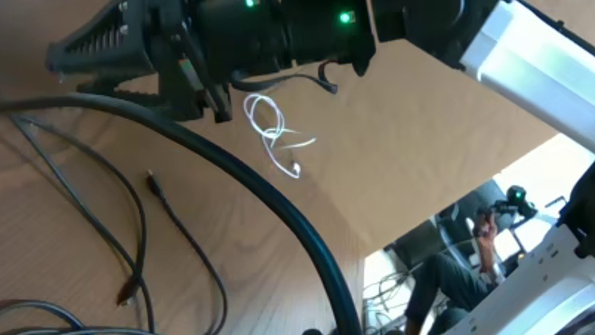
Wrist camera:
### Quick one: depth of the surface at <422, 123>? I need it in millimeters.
approx. 927 millimeters

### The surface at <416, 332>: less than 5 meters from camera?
yes

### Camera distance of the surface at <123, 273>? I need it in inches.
approx. 17.8 inches

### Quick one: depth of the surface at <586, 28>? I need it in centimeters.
approx. 82.7 centimeters

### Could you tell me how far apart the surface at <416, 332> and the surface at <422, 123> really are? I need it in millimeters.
approx. 1359 millimeters

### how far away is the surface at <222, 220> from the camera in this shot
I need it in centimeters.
approx. 64.3 centimeters

